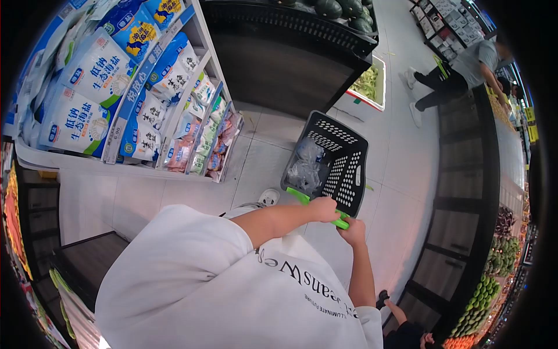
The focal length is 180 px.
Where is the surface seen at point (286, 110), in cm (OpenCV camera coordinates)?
(13.9, -61.3, 140.0)

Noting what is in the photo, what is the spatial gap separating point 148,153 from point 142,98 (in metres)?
0.166

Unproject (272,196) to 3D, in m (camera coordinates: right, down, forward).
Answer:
(0.018, 0.089, 1.270)

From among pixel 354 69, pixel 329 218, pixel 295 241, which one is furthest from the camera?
pixel 354 69

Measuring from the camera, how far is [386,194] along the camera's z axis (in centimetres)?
139.5

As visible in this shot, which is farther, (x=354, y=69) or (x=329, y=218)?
(x=354, y=69)

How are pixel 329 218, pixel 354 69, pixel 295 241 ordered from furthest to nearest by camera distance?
1. pixel 354 69
2. pixel 329 218
3. pixel 295 241

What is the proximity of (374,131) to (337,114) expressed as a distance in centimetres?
41.1

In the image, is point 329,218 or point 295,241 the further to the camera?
point 329,218

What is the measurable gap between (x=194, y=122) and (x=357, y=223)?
71.5 centimetres

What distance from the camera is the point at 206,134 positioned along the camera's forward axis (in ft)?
3.010

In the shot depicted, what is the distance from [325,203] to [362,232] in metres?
0.159

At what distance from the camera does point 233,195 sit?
1331mm

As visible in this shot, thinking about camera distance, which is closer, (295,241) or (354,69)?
(295,241)

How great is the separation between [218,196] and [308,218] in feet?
3.293

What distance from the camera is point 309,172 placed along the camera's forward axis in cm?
100.5

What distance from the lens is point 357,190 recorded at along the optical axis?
0.815 m

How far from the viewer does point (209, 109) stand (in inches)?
28.88

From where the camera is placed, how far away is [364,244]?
0.456 metres

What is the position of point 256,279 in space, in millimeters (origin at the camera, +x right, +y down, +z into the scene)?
(-13, 94, 159)

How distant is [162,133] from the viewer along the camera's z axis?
1.693 ft

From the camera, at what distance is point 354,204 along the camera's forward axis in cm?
79.3

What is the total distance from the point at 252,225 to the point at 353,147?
0.936 m
